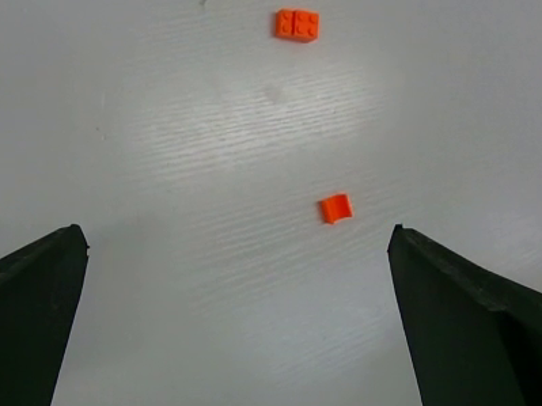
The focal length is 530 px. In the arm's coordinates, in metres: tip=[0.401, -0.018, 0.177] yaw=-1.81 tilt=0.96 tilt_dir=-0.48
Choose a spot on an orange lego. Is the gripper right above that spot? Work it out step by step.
Orange lego: at (337, 208)
Going straight down, the gripper lands at: (151, 220)
Gap right in the image ≈ 0.118 m
Gap up in the image ≈ 0.006 m
Image right, in the arm's axes = (cos(yaw), sin(yaw)) = (cos(-1.81), sin(-1.81)) = (-0.237, -0.972)
Image up, in the arm's axes = (-sin(yaw), cos(yaw)) = (0.972, -0.237)
Move = gap right · image right + gap up · image up = 0.118 · (-0.237, -0.972) + 0.006 · (0.972, -0.237) = (-0.022, -0.116) m
Target = tip + move = (0.401, -0.018) + (-0.022, -0.116) = (0.379, -0.134) m
Length of the move = √((-0.022)² + (-0.116)²) = 0.118 m
Lined up (within 0.02 m)? 0.118 ≥ 0.02, so no
